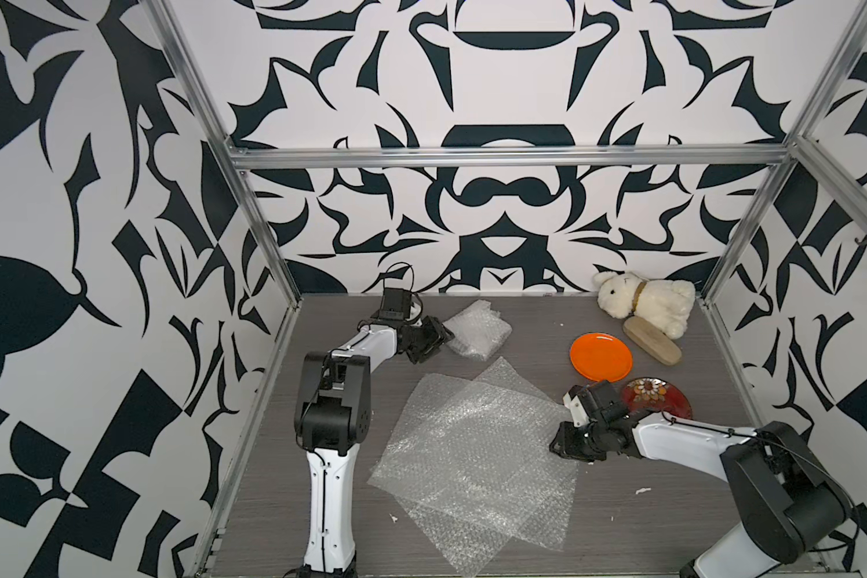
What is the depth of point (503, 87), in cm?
85.5
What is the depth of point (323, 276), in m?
1.218
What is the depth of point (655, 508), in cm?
87.4
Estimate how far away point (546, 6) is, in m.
0.752
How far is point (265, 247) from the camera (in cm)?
110.3
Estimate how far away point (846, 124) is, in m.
0.814
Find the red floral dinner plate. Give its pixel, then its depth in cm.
(644, 392), 103.0 cm
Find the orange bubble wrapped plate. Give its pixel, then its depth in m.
(601, 357), 1.088 m
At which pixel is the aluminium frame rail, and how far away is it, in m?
(589, 151), 0.963 m
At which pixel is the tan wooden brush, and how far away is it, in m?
(654, 341), 1.092 m
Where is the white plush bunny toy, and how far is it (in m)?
(665, 304), 1.093 m
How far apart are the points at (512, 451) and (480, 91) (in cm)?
72.9
